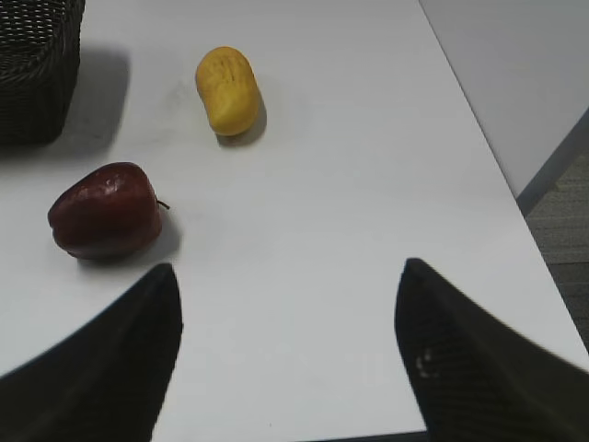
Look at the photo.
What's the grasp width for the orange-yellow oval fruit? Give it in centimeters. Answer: Best guess: 6.0 centimeters.
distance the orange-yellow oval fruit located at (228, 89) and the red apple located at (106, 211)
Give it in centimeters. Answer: Around 18.8 centimeters, point to point.
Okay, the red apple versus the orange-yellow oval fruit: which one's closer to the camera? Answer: That would be the red apple.
